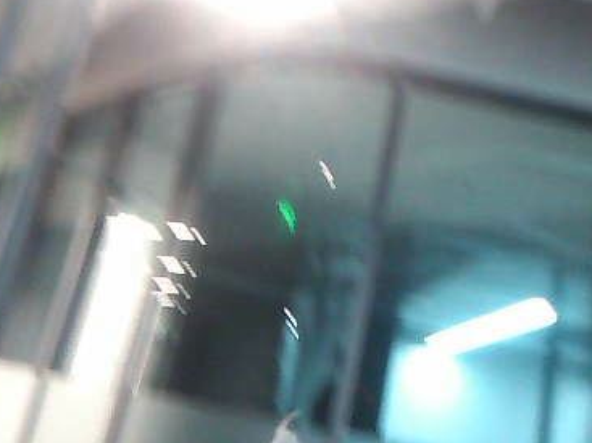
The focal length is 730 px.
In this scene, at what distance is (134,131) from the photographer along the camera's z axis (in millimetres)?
3519

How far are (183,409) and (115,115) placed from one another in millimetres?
1603

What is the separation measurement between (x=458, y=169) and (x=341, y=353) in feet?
2.829

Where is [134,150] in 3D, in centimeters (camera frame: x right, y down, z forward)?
(-73.5, -32.9, 346.1)

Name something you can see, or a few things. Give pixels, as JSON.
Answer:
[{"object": "glass wall", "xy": [492, 285]}]

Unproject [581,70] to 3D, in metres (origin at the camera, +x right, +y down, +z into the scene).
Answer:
(1.079, -0.574, 2.661)

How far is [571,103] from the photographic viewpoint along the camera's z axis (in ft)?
8.780

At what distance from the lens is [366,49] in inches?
105.13

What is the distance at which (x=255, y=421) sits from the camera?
2622 mm

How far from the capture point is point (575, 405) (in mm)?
2637

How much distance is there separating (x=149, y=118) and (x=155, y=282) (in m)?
0.885

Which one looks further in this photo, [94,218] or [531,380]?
[94,218]

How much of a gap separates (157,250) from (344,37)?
1131 mm

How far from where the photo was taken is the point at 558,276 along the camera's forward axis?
281.2cm

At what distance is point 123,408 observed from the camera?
9.321ft

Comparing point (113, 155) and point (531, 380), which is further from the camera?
point (113, 155)

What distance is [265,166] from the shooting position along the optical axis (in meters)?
3.009
